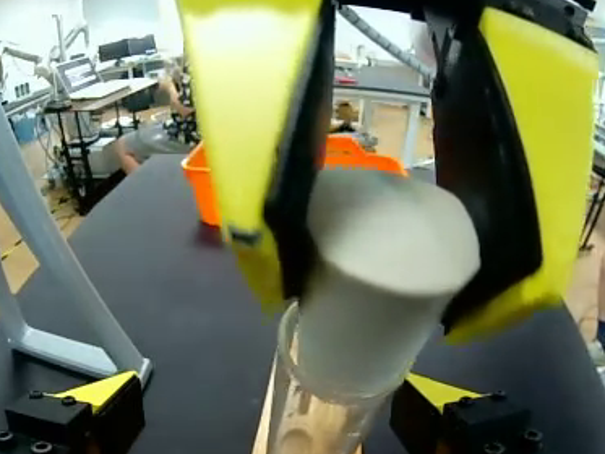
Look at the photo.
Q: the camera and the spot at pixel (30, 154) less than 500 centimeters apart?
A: yes
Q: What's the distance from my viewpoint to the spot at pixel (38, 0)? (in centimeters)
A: Estimated at 323.7 centimeters.
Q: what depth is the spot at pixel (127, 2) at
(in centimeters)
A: I'd say 419.4 centimeters.
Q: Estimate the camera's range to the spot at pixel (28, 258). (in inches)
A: About 59.2 inches from the camera.
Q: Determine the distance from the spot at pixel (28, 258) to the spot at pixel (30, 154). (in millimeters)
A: Straight line: 2348 millimeters.
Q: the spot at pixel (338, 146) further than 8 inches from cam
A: yes
